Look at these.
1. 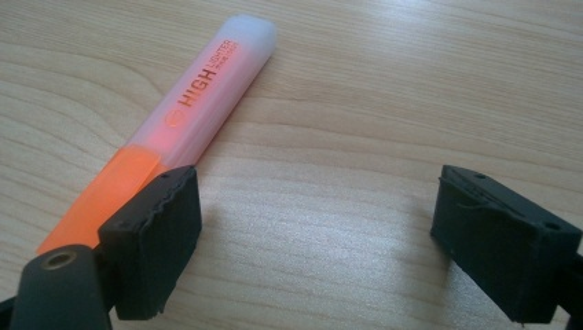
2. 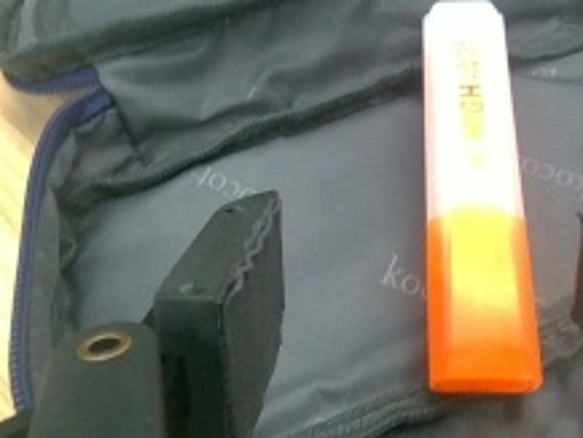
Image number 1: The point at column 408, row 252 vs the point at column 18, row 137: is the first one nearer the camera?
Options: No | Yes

Yes

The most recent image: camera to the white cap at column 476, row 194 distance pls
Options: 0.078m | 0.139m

0.139m

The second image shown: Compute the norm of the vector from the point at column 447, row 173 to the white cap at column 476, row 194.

0.010m

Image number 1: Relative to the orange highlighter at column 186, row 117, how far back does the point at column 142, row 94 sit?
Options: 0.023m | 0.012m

0.023m

